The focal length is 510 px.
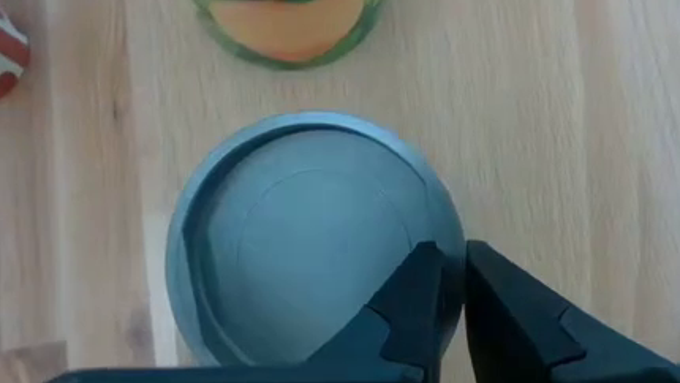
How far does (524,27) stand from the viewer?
0.16 metres

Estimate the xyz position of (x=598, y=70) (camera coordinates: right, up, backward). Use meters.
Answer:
(0.087, 0.041, -0.161)

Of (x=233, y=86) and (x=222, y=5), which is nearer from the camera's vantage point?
(x=222, y=5)

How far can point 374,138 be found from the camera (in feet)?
0.37

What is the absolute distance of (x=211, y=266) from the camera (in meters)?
0.12

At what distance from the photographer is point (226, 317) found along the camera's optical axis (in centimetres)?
12.1

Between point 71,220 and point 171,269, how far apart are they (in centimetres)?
22.2

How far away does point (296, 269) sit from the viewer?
0.388ft

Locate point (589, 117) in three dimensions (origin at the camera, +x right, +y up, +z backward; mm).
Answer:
(82, 24, -160)

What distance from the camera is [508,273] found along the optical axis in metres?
0.09

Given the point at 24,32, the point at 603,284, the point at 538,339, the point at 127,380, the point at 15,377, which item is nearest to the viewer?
the point at 127,380

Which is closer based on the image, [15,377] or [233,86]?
[233,86]

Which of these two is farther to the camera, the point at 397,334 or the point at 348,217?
the point at 348,217

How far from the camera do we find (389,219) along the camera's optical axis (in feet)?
0.37

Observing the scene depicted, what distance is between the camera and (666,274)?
156 mm

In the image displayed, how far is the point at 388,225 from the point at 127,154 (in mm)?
244

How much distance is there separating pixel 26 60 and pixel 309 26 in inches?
10.14

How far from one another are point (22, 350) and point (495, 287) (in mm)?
304

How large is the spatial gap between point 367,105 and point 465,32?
4.1 centimetres

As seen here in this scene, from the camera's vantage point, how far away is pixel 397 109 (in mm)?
161

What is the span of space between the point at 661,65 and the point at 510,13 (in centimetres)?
5.5

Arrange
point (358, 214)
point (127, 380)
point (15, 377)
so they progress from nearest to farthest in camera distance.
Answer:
point (127, 380), point (358, 214), point (15, 377)

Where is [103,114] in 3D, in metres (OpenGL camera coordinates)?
(-0.137, 0.046, -0.318)
